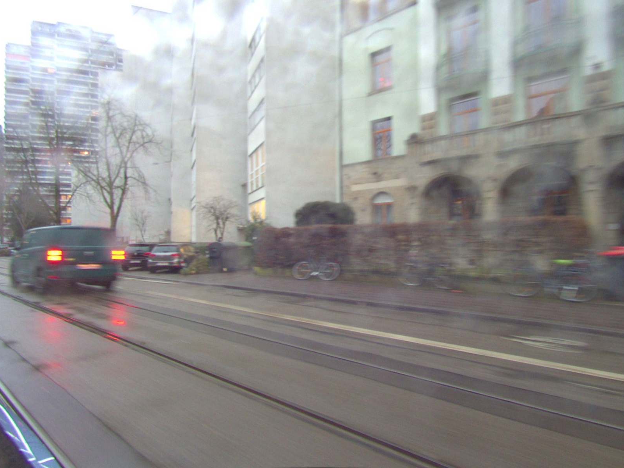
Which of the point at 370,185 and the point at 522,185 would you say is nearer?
the point at 522,185

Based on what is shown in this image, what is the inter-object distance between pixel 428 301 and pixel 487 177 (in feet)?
22.0

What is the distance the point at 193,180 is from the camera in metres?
36.1

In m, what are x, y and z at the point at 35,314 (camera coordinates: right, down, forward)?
(-5.87, 1.65, 8.44)

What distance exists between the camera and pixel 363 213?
2002 centimetres

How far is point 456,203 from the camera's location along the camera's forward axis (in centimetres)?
1643

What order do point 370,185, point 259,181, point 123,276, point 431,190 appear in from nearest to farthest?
point 123,276 < point 431,190 < point 370,185 < point 259,181

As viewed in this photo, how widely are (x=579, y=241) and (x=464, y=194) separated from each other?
7220 millimetres

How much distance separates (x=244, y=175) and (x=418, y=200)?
19.7 metres

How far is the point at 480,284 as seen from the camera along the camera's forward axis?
33.1 feet

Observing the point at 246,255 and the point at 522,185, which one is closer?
the point at 522,185

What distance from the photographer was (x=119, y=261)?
11007 millimetres

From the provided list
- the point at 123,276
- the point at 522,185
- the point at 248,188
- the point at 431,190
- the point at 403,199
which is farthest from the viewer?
the point at 248,188

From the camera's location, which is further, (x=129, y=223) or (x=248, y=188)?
(x=129, y=223)

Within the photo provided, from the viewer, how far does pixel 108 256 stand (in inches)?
421

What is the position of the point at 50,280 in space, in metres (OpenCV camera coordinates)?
(-6.95, 1.21, 10.55)

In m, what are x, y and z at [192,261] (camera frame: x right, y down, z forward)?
(-5.73, 1.31, 18.86)

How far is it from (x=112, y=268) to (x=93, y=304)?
3.88ft

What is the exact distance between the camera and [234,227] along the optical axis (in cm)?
3198

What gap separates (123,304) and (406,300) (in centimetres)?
789

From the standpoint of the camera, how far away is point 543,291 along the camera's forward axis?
9.08 m

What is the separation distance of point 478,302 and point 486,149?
23.5 ft

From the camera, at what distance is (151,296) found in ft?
35.9
